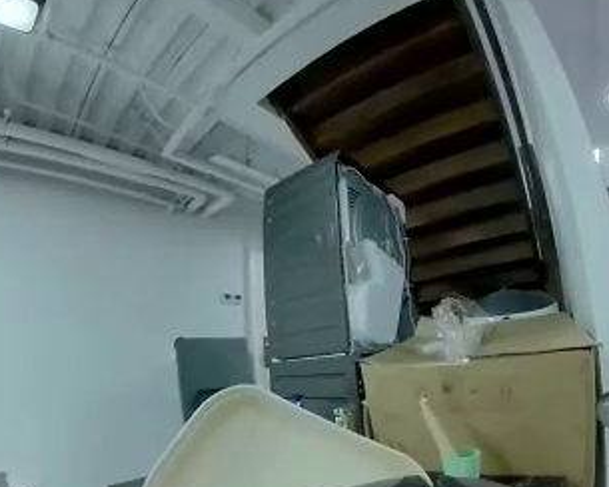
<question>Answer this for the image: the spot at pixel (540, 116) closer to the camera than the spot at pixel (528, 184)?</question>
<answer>yep</answer>
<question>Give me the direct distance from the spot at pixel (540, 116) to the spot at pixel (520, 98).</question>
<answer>about 1.03 meters</answer>
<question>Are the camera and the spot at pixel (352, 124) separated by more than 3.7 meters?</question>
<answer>nope</answer>
